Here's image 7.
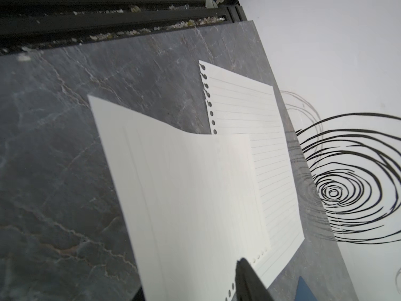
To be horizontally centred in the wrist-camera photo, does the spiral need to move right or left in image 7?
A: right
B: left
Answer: B
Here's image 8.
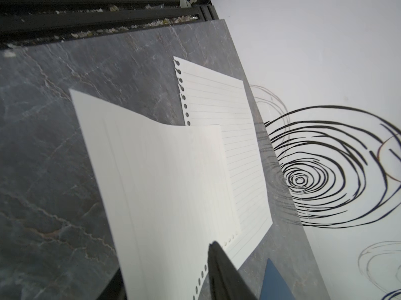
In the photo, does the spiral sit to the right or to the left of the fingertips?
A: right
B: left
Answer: A
